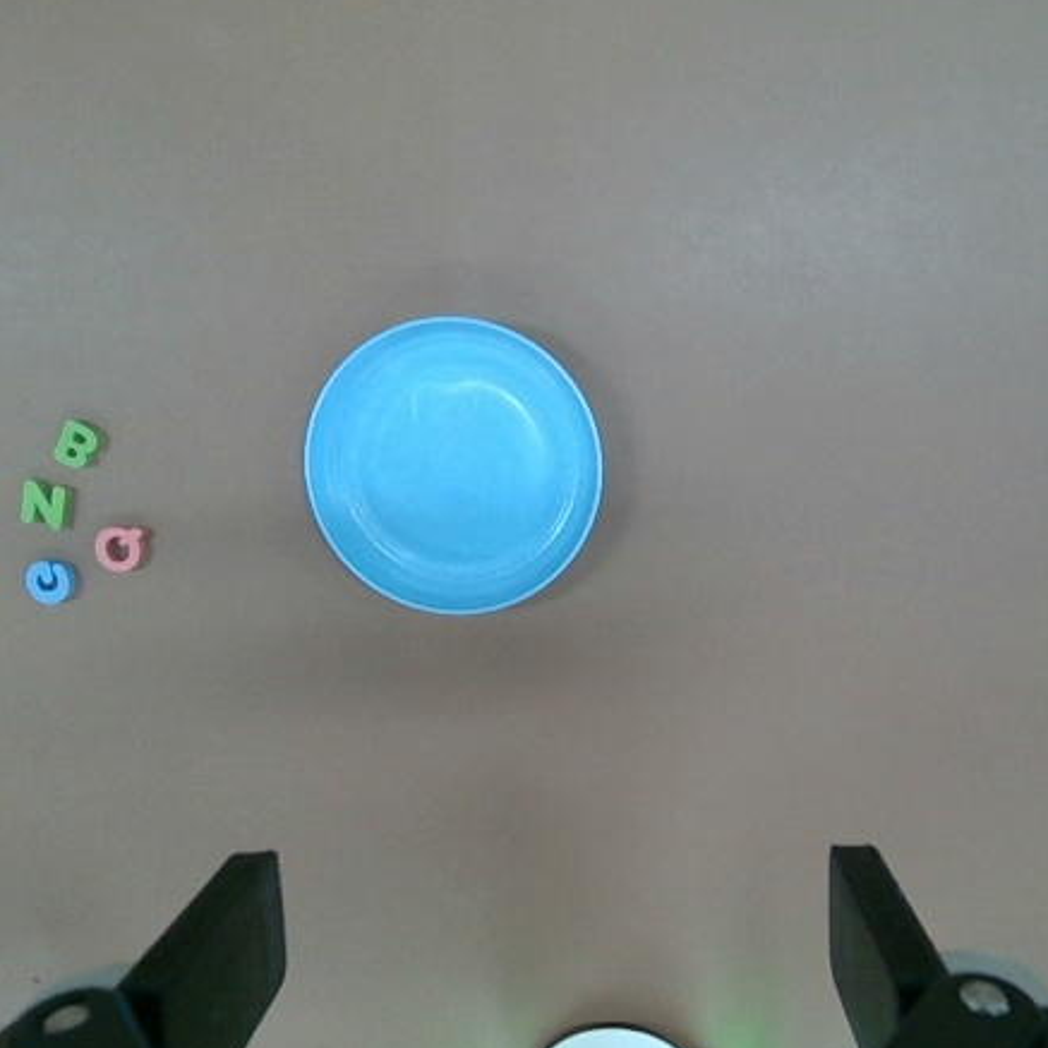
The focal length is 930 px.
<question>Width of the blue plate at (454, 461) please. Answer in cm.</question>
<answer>~19.8 centimeters</answer>
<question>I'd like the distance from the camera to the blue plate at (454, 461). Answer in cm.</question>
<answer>~63.3 centimeters</answer>
